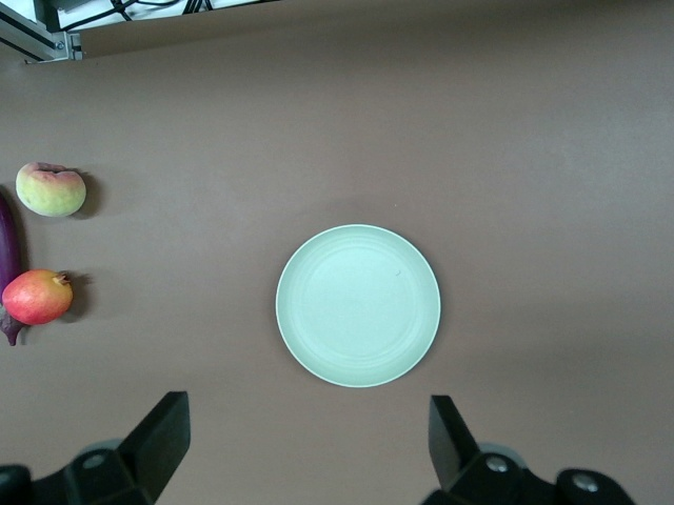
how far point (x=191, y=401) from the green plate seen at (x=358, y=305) 294 millimeters
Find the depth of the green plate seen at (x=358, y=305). 578 millimeters
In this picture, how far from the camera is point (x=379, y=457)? 589 millimeters
